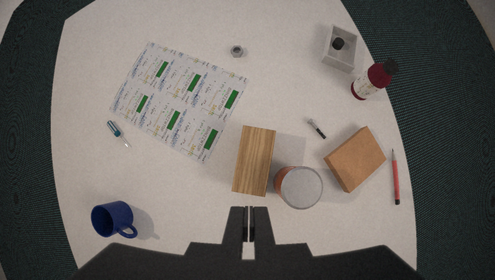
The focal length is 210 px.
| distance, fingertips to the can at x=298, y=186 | 17.4 centimetres |
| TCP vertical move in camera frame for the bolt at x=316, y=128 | up |
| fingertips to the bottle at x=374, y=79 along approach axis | 21.0 centimetres |
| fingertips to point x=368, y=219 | right 27.5 centimetres / down 14.4 centimetres / forward 25.8 centimetres |
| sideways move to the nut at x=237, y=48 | left 2.8 centimetres |
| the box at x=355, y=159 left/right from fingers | right 22.0 centimetres |
